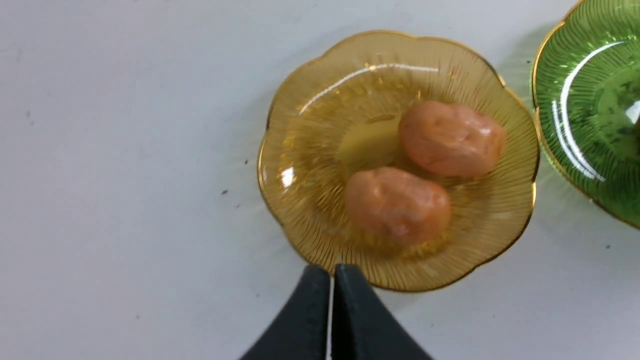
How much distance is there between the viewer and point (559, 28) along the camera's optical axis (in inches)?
16.34

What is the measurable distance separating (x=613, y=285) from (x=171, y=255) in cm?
40.7

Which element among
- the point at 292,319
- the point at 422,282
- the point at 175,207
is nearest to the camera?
the point at 292,319

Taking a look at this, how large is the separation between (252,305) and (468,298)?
19.8cm

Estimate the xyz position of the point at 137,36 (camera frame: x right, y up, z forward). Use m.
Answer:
(-0.202, 0.164, 0.497)

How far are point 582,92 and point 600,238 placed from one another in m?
0.140

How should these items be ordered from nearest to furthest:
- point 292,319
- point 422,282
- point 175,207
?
point 292,319
point 422,282
point 175,207

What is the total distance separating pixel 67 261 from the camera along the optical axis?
44.9cm

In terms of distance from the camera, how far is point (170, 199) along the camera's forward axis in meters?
0.454

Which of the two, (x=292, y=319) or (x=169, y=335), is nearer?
(x=292, y=319)

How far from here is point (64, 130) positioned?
0.480 metres

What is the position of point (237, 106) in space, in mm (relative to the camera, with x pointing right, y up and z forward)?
(-88, 82, 469)

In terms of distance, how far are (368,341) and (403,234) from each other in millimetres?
300

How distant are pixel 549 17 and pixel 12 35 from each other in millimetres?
584

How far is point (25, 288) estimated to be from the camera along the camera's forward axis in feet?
1.466

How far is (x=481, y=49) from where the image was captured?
460 mm

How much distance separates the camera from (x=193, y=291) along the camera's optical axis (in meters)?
0.431

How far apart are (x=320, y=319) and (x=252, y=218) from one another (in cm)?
36.0

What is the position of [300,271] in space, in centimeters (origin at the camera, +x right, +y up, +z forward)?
(-2.1, -8.1, 42.6)

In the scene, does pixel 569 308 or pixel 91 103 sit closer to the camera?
pixel 569 308

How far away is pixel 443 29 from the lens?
0.468m

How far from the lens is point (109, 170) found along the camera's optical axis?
1.529ft
